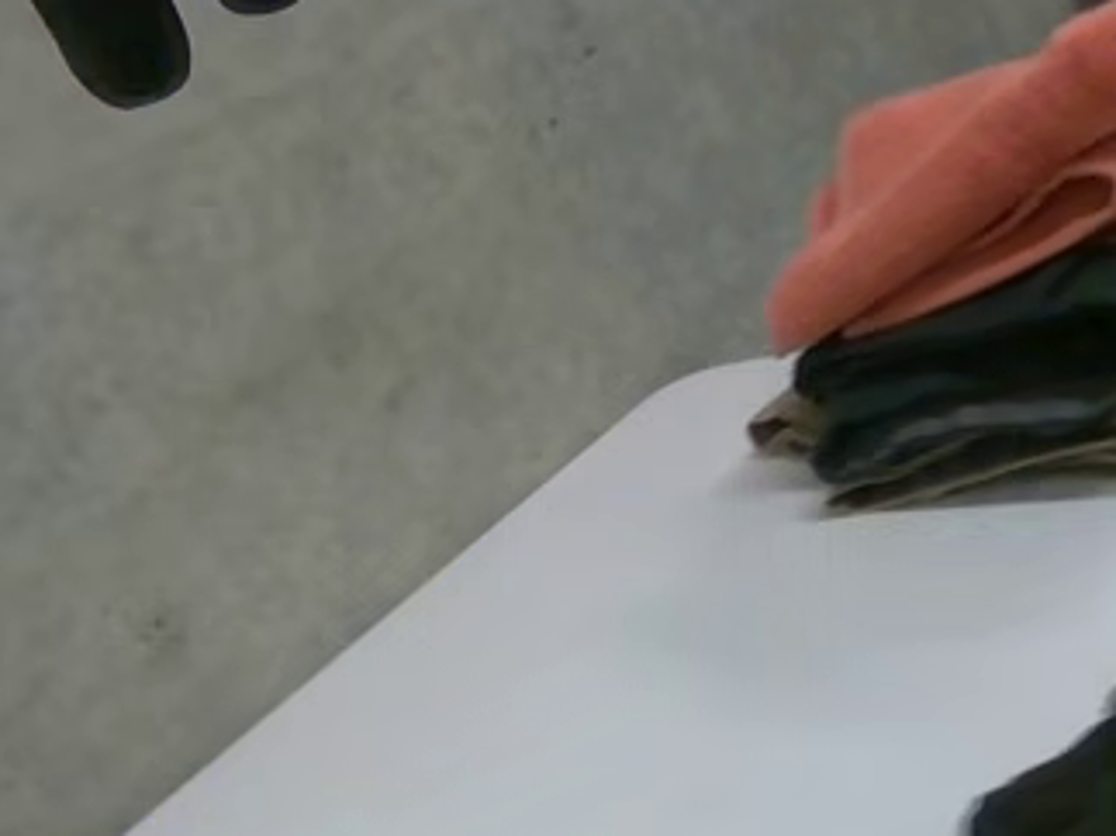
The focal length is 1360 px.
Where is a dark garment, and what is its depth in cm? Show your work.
Location: (1072, 347)
Endpoints: (1019, 278), (1100, 427)
Size in the image = sqrt((1100 - 1019)**2 + (427 - 278)**2) = 170 px
Real size ~ 6.9 cm
Depth = focal length * real size / size in the image = 1360 * 6.9 / 170 = 55.2 cm
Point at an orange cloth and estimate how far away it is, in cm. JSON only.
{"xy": [972, 181], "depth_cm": 56.6}
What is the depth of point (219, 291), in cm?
76.0
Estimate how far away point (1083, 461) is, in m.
0.591
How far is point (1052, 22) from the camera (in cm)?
160.8
